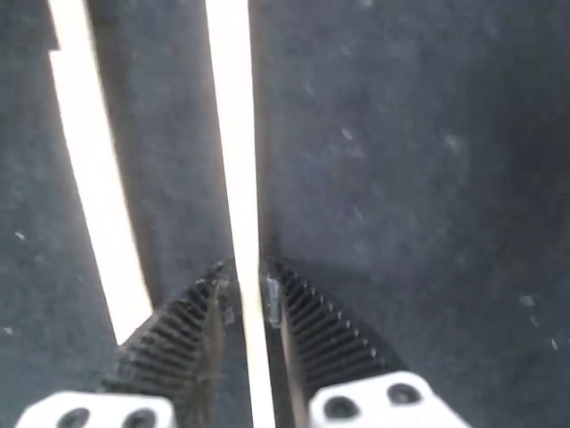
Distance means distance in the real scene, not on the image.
The distance from point (x=138, y=113) to point (x=358, y=234) is 7 centimetres.
Looking through the camera, point (x=358, y=234) is about 12 centimetres away.
Measured from the camera, point (x=138, y=113) is 10 centimetres away.
From the viewpoint of this photo, point (x=196, y=261) is 12 centimetres away.
From the lens, point (x=232, y=267) is about 12 centimetres away.
The camera sees point (x=366, y=24) at a depth of 10 centimetres.
